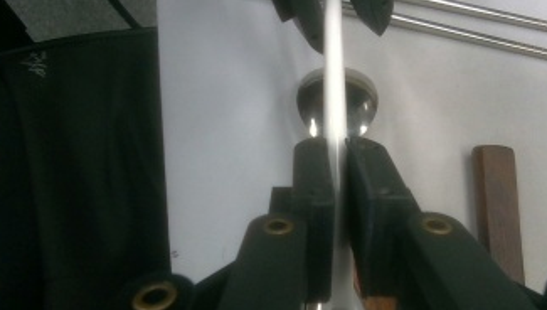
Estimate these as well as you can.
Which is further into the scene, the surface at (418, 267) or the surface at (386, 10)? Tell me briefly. the surface at (386, 10)
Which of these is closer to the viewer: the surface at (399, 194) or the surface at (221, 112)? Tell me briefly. The closer one is the surface at (399, 194).
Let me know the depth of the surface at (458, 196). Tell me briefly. That's 15 cm.
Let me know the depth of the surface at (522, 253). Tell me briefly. Looks like 13 cm.
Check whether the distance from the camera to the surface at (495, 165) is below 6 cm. No.
